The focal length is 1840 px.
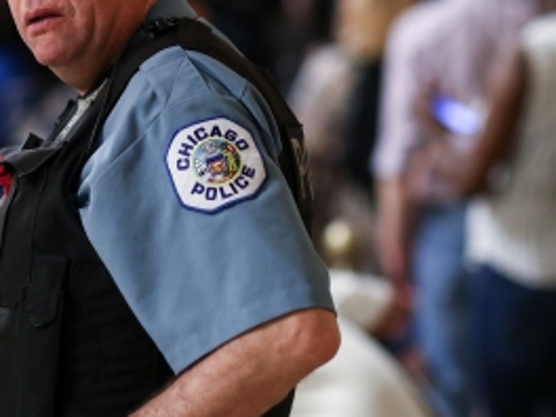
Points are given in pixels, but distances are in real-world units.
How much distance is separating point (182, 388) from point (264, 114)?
0.33 meters

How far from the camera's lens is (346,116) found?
6052 millimetres

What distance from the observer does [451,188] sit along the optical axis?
4.83m

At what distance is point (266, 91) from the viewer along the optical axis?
6.94ft

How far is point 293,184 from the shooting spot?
212 centimetres

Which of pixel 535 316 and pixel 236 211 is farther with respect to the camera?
pixel 535 316

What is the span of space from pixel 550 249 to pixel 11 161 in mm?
2588

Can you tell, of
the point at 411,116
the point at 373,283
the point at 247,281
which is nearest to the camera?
the point at 247,281

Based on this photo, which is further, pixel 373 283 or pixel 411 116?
pixel 411 116

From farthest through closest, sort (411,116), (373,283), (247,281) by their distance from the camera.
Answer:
(411,116) → (373,283) → (247,281)

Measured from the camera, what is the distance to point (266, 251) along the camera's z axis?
1899 millimetres

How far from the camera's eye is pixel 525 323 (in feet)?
14.7

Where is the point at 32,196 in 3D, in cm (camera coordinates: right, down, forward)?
(-27, -1, 204)

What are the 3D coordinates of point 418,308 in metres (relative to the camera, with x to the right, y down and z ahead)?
(0.44, 0.32, 5.83)

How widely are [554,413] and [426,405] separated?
3.15ft

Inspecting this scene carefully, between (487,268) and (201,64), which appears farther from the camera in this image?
(487,268)

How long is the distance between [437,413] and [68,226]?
186cm

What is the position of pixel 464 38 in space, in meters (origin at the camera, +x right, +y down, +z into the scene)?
(0.54, -0.49, 5.34)

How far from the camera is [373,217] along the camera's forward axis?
251 inches

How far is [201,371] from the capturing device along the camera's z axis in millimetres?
1905

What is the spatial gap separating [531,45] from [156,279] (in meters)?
2.61

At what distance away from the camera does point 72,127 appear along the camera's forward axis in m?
2.05

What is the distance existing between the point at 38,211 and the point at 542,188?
8.58 ft
